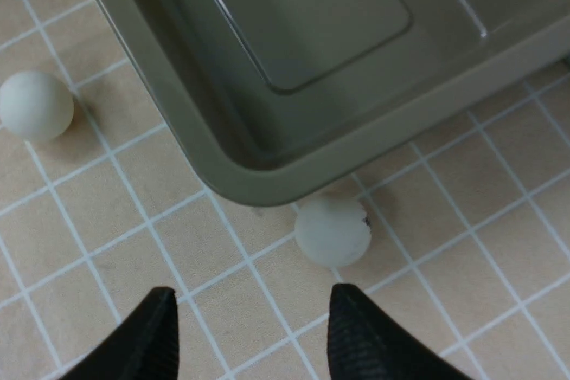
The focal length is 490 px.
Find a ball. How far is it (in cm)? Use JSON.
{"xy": [34, 97], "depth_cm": 26.3}
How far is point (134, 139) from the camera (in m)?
0.295
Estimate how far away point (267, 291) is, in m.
0.278
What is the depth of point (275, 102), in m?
0.295
